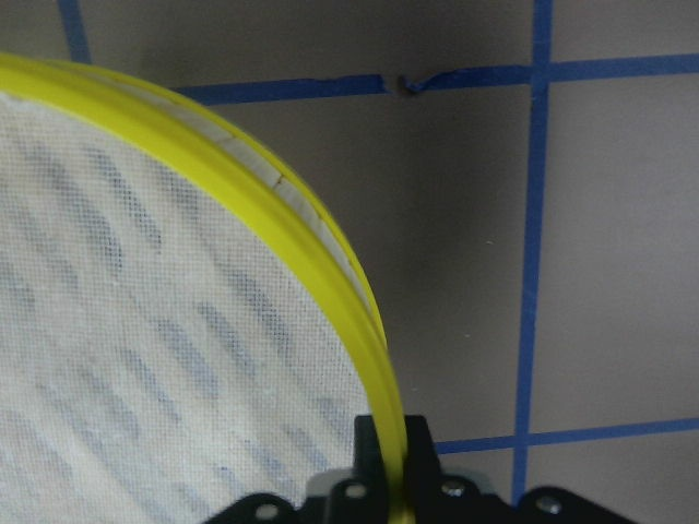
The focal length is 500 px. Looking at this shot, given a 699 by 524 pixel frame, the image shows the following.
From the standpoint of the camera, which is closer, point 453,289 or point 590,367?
point 453,289

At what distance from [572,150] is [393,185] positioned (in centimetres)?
10.3

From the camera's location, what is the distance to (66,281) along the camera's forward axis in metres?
0.152

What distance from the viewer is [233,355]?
0.515 ft

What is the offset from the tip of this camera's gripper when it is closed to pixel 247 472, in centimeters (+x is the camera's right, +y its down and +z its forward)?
(-4.7, 1.1, 0.8)

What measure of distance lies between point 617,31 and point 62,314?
0.288 metres

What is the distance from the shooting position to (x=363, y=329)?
4.53 inches

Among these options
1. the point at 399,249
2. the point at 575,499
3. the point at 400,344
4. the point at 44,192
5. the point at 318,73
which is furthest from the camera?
the point at 400,344

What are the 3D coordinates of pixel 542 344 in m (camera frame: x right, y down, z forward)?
(0.120, 0.055, 0.324)

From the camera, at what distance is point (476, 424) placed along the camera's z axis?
341 mm

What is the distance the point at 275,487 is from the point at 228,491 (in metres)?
0.016

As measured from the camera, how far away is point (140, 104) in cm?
10.1

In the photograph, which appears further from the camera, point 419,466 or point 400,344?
point 400,344

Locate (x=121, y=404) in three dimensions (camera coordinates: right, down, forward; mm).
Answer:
(-76, 47, 164)

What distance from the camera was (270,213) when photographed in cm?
10.2

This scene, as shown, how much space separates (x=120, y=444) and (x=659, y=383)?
0.331 m

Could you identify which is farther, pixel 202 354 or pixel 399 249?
pixel 399 249

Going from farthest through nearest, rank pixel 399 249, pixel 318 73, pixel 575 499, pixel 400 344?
1. pixel 400 344
2. pixel 399 249
3. pixel 318 73
4. pixel 575 499

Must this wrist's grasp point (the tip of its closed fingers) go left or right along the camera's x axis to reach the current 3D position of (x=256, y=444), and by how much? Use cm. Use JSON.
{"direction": "left", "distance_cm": 4.4}

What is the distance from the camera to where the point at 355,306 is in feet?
0.373

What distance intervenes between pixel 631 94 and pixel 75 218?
27.8 cm

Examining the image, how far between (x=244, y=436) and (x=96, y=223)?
0.081m

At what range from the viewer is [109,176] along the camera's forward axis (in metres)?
0.139

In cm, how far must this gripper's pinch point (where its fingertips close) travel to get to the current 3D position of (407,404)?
18.0

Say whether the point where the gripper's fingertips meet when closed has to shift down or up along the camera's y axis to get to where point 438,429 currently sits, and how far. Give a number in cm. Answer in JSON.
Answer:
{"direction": "down", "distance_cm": 5.6}

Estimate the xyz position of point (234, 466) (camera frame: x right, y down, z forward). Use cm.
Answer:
(-4.0, 6.9, 16.8)

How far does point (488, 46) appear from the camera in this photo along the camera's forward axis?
0.265 m
